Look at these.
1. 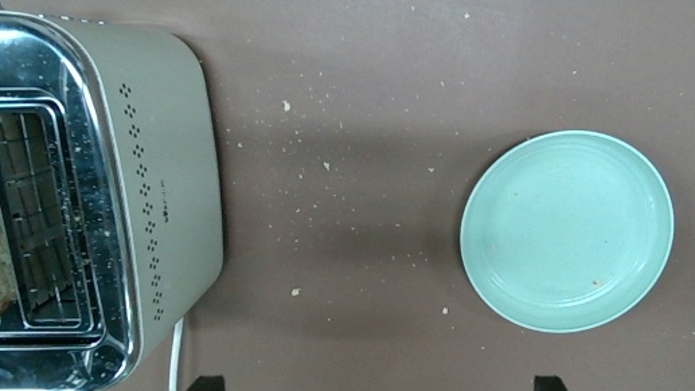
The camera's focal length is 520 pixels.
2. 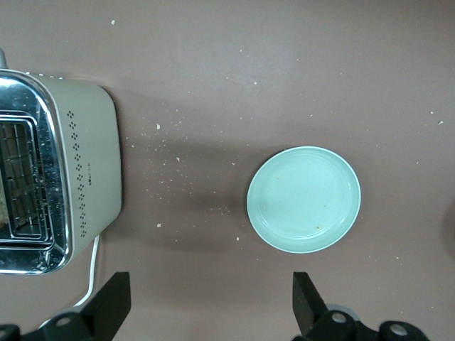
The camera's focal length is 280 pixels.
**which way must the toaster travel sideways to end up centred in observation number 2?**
right

